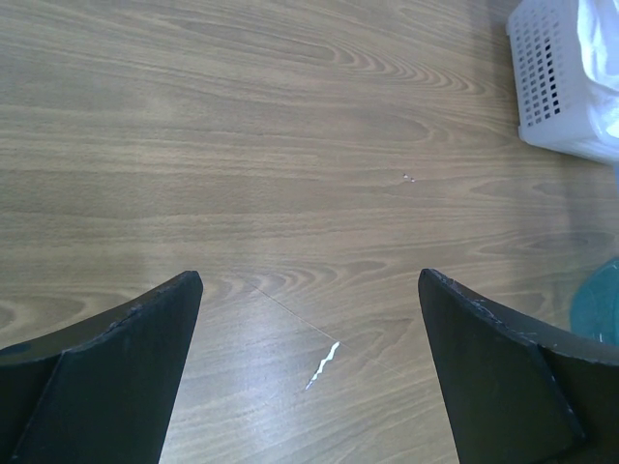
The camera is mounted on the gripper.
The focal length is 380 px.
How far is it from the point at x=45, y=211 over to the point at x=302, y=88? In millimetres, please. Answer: 227 mm
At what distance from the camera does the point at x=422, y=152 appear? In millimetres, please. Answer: 413 mm
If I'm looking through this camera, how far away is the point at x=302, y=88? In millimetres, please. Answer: 345 mm
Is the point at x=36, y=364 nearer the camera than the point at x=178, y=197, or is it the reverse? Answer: the point at x=36, y=364
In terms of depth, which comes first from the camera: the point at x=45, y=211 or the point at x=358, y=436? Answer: the point at x=45, y=211
